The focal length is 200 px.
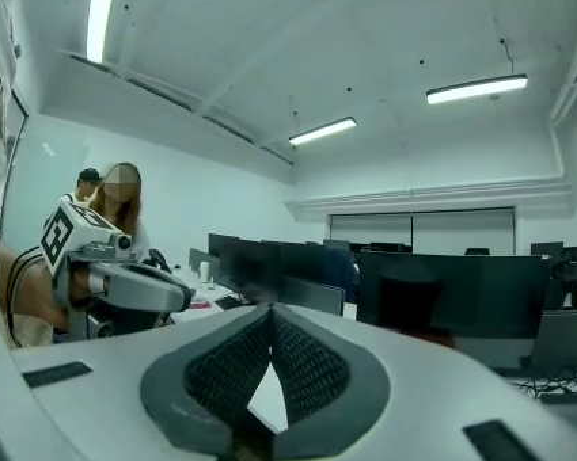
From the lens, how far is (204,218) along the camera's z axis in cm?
343.5

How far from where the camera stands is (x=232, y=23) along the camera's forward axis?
160.5 cm

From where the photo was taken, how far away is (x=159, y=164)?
2.829m

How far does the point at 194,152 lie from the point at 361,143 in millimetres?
3289

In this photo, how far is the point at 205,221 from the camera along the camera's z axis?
11.346 ft

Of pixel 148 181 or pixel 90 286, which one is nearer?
pixel 90 286

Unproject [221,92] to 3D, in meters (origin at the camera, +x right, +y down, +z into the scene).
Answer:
(-1.023, -2.145, 2.666)

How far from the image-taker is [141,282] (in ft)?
0.525

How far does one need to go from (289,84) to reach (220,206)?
2.443 m

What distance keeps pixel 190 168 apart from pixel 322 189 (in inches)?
110.47

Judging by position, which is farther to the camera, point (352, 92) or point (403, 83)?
point (352, 92)

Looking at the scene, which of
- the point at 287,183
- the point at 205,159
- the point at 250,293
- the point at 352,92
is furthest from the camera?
the point at 287,183

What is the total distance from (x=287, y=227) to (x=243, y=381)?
4.895m

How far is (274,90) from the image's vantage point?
9.228 feet

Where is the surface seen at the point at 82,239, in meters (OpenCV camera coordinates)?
(-0.210, 0.016, 0.153)

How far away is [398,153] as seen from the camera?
340.9 centimetres

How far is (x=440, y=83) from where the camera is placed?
6.976 ft

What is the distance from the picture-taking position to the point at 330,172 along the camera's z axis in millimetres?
4391

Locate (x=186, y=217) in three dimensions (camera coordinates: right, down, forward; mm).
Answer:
(-1706, -191, 3195)

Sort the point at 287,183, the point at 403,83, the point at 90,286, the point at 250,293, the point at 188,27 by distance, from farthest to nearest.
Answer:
the point at 287,183, the point at 403,83, the point at 188,27, the point at 250,293, the point at 90,286

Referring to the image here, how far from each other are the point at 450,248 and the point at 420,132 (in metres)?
2.130

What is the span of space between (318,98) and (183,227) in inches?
122.04

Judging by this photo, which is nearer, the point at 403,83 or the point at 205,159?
the point at 403,83
